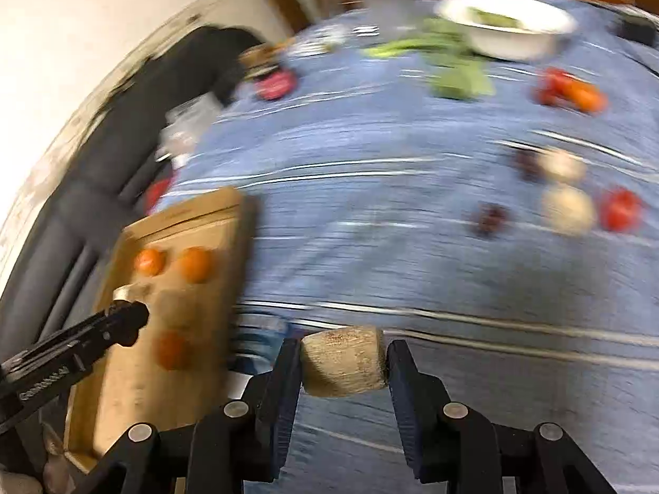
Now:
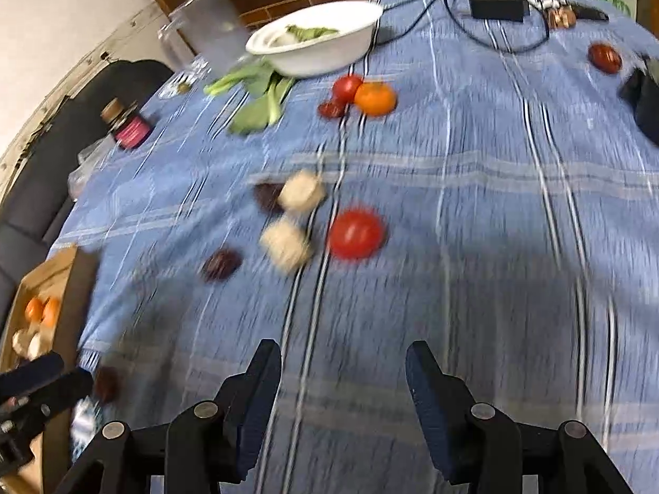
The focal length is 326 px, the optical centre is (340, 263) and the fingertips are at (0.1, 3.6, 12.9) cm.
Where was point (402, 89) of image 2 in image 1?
[605, 92]
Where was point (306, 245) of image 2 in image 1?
[591, 214]
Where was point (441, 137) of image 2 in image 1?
[653, 143]
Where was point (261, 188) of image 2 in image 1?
[513, 155]
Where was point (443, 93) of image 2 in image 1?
[638, 104]
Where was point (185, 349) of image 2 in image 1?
[464, 306]
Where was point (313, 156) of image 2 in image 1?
[551, 136]
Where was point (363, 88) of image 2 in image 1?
[576, 83]
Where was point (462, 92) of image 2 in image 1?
[658, 109]
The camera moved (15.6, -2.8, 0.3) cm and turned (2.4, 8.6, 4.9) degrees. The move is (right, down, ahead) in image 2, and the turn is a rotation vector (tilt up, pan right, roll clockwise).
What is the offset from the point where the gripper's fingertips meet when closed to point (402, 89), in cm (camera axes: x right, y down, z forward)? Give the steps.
In image 1: (605, 92)
Lens distortion: too large to triangulate
Estimated depth ≈ 24.2 cm
Right of the camera ≈ 5.2 cm
Down from the camera ≈ -14.7 cm
From the fingertips = (right, down, depth) − fingertips = (5.2, -14.7, 24.2) − (0.1, 3.6, 12.9) = (5.1, -18.3, 11.3) cm
Would closing now pinch that exact spot? no
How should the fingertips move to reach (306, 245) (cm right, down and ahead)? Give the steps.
In image 1: (591, 214)
Lens distortion: too large to triangulate
Estimated depth ≈ 18.6 cm
Right of the camera = (x − centre x) × depth ÷ focal length = (306 − 340) × 18.6 ÷ 326 = -1.9 cm
Down from the camera = (y − centre y) × depth ÷ focal length = (245 − 263) × 18.6 ÷ 326 = -1.0 cm
From the fingertips = (right, down, depth) − fingertips = (-1.9, -1.0, 18.6) − (0.1, 3.6, 12.9) = (-2.0, -4.6, 5.7) cm
Would closing now pinch that exact spot? no
